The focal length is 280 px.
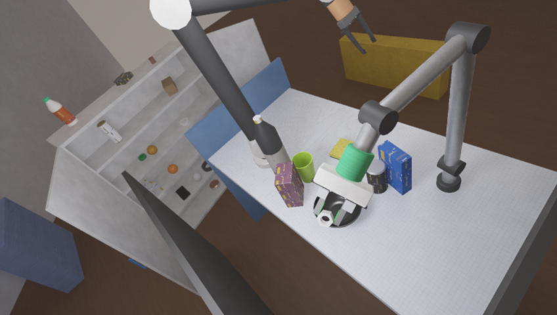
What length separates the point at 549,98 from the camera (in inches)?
69.18

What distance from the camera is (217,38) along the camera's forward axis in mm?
1618

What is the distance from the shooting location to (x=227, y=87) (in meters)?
0.960

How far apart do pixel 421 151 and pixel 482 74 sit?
1.573 metres

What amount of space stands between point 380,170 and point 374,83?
5.687 feet

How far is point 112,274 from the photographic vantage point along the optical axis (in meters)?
2.013

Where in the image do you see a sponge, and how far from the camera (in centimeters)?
[339, 148], 113.9 centimeters

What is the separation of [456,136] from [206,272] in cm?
82.8

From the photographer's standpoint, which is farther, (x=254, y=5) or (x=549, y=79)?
(x=549, y=79)

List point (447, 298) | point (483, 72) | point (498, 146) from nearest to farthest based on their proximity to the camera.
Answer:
point (447, 298) < point (498, 146) < point (483, 72)

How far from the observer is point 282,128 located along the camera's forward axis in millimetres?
1387

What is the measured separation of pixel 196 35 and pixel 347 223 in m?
0.764

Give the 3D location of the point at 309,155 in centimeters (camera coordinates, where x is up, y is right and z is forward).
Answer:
(0.9, 12.0, 106.0)

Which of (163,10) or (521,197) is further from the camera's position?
(521,197)

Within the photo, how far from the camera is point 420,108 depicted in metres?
2.062

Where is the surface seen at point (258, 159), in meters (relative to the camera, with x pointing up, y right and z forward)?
(-0.007, -0.091, 1.247)

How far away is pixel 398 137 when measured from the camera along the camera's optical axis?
1.106 m

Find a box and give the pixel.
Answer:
[397,167]

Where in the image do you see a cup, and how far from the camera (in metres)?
[302, 162], 1.106 metres

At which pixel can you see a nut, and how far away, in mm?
(323,222), 622 mm

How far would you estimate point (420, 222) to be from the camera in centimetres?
86.0
